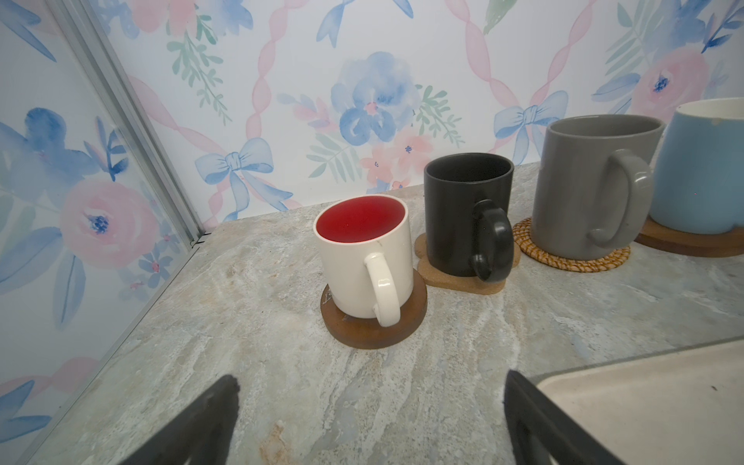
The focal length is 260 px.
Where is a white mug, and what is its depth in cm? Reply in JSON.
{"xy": [362, 229], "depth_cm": 27.0}
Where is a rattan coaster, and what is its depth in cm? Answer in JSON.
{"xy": [616, 259], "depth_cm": 26.0}
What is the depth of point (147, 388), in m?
0.231
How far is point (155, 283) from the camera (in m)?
0.438
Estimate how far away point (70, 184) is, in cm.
33.4
